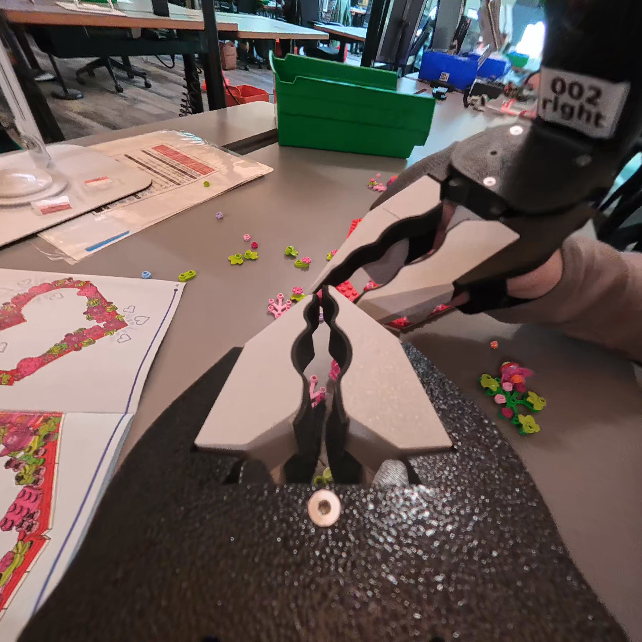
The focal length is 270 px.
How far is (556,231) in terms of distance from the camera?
0.416ft

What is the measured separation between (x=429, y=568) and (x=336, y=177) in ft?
1.619

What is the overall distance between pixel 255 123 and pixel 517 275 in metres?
0.621

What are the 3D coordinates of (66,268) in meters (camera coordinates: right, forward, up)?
(-0.230, 0.243, 0.048)

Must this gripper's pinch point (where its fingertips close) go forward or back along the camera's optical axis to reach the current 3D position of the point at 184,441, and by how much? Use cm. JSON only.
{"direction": "back", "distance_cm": 8.8}

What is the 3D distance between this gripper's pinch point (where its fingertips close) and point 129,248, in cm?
23.5

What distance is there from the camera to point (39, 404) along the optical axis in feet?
0.556

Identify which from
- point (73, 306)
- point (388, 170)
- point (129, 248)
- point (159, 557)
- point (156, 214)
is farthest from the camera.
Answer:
point (388, 170)

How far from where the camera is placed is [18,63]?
0.977 metres

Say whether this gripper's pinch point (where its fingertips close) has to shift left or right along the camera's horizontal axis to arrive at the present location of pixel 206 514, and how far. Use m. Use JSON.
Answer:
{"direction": "left", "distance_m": 0.021}

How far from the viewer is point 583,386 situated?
241 mm

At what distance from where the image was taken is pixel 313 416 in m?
0.190

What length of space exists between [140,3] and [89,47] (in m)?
0.707

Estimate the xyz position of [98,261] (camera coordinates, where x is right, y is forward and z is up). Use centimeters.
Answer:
(-21.1, 25.5, 5.6)

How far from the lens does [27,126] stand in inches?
12.43

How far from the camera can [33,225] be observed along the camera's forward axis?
265 millimetres

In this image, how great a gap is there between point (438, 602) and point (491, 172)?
179mm

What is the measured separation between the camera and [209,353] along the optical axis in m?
0.211

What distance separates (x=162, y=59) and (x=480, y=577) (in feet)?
19.831

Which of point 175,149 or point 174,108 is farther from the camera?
point 174,108

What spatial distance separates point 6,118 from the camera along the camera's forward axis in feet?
4.001

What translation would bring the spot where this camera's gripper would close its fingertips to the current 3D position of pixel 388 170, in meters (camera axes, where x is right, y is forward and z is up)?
(0.125, 0.348, 0.264)

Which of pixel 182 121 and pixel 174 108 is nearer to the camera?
pixel 182 121

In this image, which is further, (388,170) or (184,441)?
(388,170)

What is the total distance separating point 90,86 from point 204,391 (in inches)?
174.62

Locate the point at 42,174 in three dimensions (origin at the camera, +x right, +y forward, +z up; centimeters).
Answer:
(-32.1, 31.1, 17.0)

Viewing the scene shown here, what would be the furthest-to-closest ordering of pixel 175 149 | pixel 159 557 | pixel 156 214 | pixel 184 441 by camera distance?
1. pixel 175 149
2. pixel 156 214
3. pixel 184 441
4. pixel 159 557
